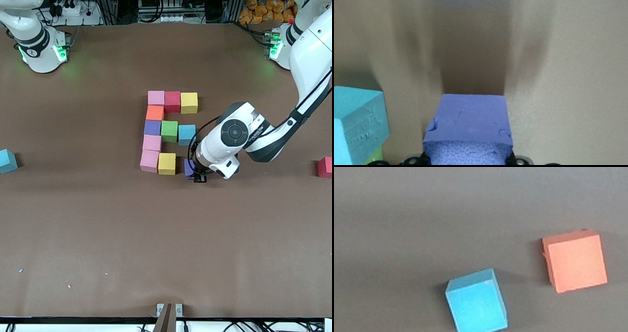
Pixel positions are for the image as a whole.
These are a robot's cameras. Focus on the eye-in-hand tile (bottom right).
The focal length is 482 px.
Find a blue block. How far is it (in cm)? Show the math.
Pixel: (477, 306)
Edge pixels: (451, 312), (503, 296)
Span in the image = sqrt((503 - 451)^2 + (312 - 296)^2) = 54 px
True span: about 6.4 cm
Distance = focal length * true span / span in the image = 482 * 6.4 / 54 = 57.1 cm
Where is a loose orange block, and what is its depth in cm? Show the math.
Pixel: (574, 260)
Edge pixels: (546, 266), (604, 254)
Span in the image = sqrt((604 - 546)^2 + (266 - 254)^2) = 59 px
True span: about 6.8 cm
Distance = focal length * true span / span in the image = 482 * 6.8 / 59 = 55.6 cm
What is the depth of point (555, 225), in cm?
61.7
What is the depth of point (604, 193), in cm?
61.5
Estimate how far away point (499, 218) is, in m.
0.615
